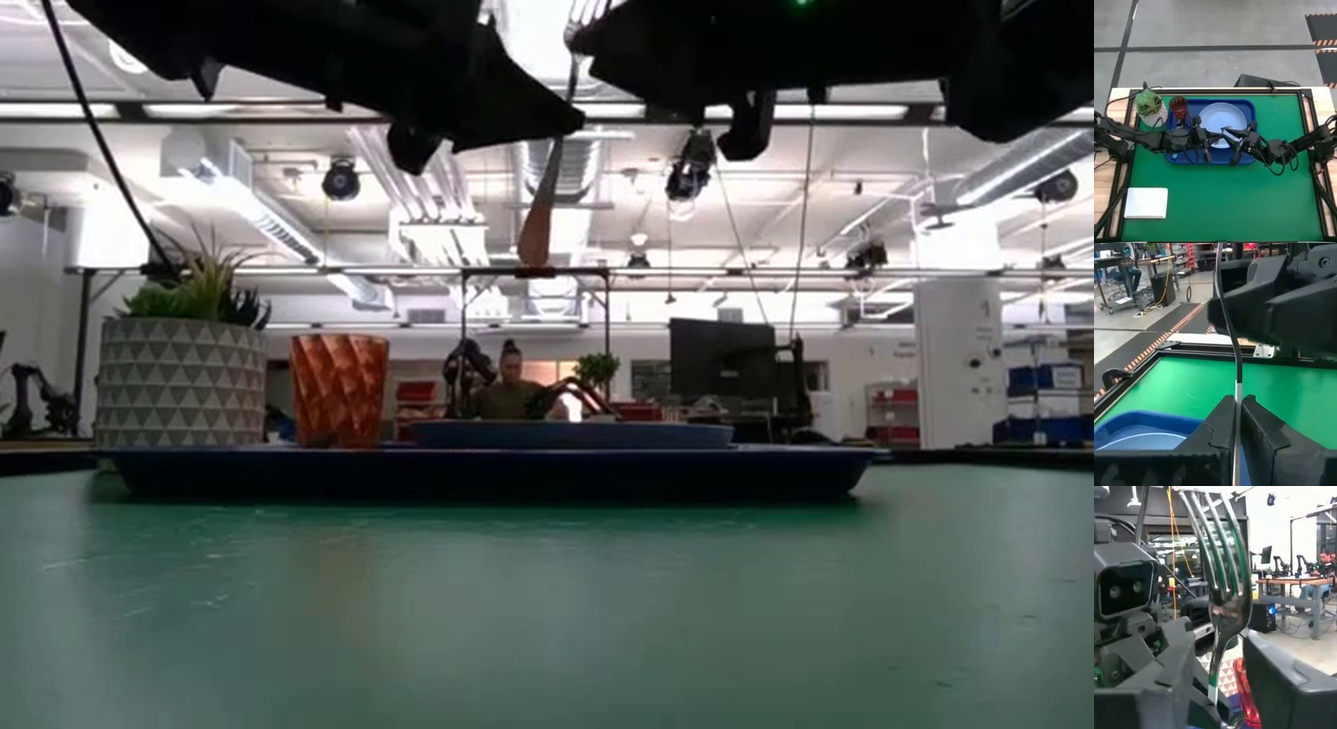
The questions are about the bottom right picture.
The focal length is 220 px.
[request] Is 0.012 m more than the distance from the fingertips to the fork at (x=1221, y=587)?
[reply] No
